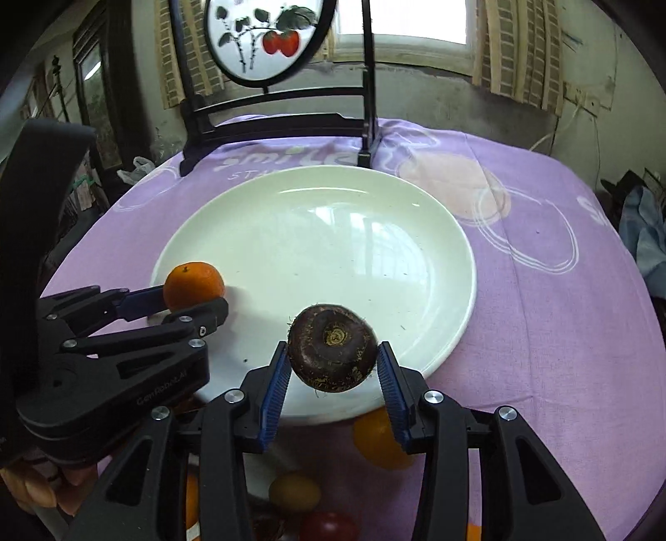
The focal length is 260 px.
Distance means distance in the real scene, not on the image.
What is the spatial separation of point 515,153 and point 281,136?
1.393ft

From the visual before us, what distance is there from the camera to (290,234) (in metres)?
0.23

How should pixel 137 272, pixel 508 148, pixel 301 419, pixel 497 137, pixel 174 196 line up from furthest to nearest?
pixel 497 137
pixel 508 148
pixel 174 196
pixel 137 272
pixel 301 419

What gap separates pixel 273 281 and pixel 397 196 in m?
0.14

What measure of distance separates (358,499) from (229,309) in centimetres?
16.0

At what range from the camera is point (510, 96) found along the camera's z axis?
0.46 meters

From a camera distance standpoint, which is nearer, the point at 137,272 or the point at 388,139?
the point at 137,272

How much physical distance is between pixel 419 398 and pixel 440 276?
0.13 metres

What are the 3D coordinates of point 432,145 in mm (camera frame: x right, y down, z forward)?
(159, -224, 352)

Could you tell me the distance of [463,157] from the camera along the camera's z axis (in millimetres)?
316

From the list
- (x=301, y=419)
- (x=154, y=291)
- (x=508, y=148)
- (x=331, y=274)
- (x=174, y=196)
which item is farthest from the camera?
(x=508, y=148)

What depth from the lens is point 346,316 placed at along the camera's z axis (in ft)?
0.39

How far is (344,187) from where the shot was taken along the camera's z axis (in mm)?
259

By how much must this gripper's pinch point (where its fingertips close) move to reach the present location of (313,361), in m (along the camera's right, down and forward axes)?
(-0.010, -0.004, -0.025)

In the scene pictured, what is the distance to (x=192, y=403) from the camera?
0.379ft

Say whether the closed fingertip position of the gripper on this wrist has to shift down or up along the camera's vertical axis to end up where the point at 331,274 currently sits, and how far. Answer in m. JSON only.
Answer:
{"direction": "up", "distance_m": 0.043}

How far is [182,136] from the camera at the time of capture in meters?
1.06

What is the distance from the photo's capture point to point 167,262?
19.1 centimetres

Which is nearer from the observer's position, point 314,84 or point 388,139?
point 388,139

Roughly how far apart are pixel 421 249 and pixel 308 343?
140mm

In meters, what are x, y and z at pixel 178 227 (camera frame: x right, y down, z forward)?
(-0.192, -0.070, 0.270)

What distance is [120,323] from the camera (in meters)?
0.18

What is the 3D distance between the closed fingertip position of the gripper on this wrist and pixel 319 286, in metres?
0.07

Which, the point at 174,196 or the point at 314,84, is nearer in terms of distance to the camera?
the point at 174,196

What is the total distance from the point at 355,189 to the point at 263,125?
0.26 meters

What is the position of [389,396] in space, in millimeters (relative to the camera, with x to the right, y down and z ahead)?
(20, 42, 87)

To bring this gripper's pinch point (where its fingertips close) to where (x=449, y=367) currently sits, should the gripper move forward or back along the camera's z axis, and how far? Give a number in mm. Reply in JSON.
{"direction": "forward", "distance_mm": 21}
